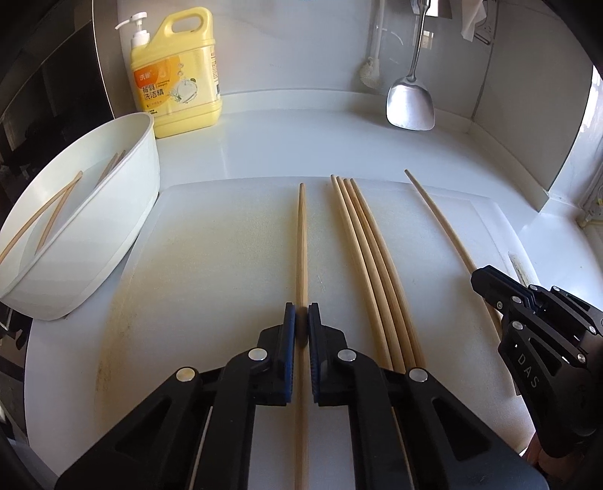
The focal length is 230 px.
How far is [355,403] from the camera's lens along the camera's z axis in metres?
0.053

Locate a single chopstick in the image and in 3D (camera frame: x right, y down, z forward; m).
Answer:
(301,245), at (0.000, -0.005, 0.158)

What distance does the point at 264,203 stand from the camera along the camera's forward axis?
188mm

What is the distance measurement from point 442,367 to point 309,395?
82mm

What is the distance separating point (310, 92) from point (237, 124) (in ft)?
0.482

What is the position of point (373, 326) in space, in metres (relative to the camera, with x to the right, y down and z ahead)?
(0.041, 0.043, 0.124)

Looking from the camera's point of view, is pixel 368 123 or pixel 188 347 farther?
pixel 368 123

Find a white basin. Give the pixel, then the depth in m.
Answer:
(113,211), 0.128 m

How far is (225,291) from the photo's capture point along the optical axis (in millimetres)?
139

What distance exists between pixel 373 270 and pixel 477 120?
52.5 cm

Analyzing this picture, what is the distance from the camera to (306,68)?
31.5 cm

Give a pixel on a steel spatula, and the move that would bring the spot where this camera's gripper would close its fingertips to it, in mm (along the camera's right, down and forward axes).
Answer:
(409, 106), offset (179, -276, 165)

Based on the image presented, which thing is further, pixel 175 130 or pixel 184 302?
pixel 175 130

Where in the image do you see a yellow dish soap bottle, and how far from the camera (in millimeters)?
(177, 75), 230 millimeters

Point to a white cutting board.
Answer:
(211, 234)

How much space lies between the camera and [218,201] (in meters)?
0.191

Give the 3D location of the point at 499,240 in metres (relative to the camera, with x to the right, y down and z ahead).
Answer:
(0.205, -0.012, 0.174)

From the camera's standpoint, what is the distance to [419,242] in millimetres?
167

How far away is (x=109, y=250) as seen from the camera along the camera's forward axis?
13.6cm

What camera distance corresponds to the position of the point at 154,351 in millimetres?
112

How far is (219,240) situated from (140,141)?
11.2 cm

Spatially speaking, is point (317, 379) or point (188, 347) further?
point (188, 347)
